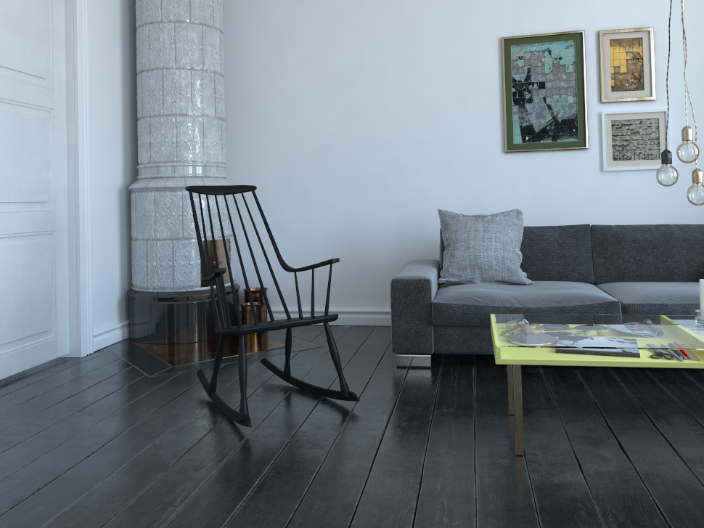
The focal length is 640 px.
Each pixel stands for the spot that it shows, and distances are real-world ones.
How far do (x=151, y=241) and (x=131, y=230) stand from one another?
37 centimetres

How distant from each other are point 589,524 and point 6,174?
10.3 ft

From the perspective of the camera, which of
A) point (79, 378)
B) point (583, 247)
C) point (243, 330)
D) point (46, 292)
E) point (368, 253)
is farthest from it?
point (368, 253)

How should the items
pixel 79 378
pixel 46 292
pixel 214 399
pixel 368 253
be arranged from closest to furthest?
pixel 214 399 < pixel 79 378 < pixel 46 292 < pixel 368 253

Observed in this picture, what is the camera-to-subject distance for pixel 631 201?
4.30 meters

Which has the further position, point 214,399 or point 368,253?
point 368,253

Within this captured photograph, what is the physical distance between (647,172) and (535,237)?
3.17ft

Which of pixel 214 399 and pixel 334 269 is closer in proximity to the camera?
pixel 214 399

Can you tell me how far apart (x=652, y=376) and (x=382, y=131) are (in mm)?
2367

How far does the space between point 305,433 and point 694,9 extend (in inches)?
147

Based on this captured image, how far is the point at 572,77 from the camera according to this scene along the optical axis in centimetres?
428

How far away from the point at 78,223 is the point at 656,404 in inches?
129

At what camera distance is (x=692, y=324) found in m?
9.00

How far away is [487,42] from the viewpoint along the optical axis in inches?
172

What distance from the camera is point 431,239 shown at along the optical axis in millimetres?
4574

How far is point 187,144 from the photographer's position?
423 cm

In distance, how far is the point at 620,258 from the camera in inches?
155

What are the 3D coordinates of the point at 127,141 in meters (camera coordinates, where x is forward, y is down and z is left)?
(4.43, -0.86, 1.58)

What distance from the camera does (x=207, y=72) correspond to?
4.27m

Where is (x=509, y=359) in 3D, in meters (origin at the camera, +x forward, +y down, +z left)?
(2.23, 0.32, -0.54)

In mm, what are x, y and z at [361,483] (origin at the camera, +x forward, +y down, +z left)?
(2150, 695, -30)

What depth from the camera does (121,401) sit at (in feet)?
10.1
